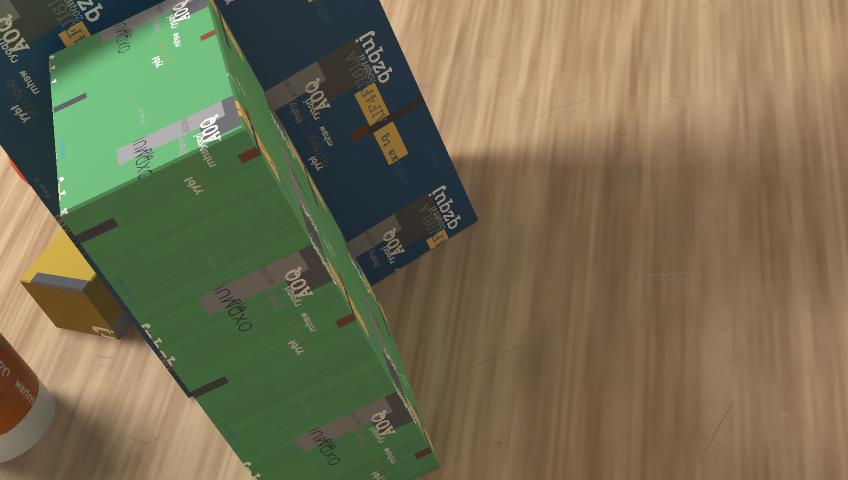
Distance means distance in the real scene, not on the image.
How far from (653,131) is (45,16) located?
10.93 inches

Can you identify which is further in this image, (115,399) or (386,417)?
(115,399)

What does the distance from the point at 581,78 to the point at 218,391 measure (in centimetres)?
27.9

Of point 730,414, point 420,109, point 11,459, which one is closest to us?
point 730,414

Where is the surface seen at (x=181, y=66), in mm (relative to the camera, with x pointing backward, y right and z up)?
(-438, -80, 57)

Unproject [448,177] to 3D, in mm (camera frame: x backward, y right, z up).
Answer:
(-587, 11, 28)

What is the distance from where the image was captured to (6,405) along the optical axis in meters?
0.589

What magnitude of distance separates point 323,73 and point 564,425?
0.169m

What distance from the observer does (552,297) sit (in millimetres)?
558

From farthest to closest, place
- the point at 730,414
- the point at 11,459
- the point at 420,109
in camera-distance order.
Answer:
the point at 11,459 > the point at 420,109 > the point at 730,414

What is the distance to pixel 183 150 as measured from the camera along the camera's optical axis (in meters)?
0.402

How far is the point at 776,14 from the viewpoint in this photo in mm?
638

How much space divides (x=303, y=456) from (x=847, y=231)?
0.758 feet

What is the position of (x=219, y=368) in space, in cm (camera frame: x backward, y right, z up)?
(-45.5, -7.0, -4.4)

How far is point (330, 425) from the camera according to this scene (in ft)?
1.590

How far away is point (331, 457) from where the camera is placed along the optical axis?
49.5cm

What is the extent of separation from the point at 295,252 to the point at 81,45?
116 millimetres

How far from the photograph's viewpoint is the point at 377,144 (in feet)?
1.844

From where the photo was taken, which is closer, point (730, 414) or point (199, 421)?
point (730, 414)

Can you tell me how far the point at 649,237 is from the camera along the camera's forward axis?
0.563 m

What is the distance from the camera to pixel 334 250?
0.495 m

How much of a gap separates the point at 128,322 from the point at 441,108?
189 mm
